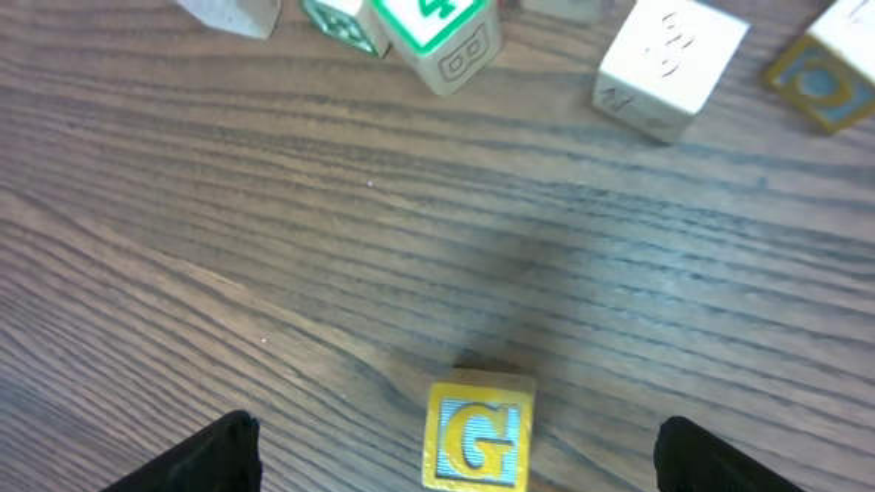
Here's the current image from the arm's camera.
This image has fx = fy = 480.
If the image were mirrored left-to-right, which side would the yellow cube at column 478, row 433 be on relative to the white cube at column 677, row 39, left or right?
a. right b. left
a
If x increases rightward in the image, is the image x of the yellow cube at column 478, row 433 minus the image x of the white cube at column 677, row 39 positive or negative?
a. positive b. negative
b
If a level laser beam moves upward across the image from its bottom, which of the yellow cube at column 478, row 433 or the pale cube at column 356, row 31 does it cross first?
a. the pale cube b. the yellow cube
b
